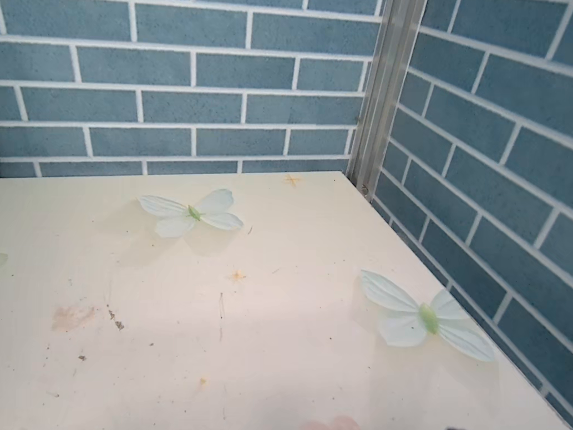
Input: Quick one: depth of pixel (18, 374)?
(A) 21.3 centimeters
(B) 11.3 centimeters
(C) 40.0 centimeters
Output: (A) 21.3 centimeters
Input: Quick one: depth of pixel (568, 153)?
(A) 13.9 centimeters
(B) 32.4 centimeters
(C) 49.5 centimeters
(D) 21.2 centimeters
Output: (B) 32.4 centimeters
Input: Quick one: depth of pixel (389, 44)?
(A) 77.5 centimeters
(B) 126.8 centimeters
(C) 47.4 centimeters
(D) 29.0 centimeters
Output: (C) 47.4 centimeters
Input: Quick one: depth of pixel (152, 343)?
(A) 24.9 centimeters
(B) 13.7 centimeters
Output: (A) 24.9 centimeters
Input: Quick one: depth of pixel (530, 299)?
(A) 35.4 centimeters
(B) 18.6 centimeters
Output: (A) 35.4 centimeters
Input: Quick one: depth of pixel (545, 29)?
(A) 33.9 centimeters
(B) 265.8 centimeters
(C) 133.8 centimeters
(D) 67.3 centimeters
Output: (A) 33.9 centimeters
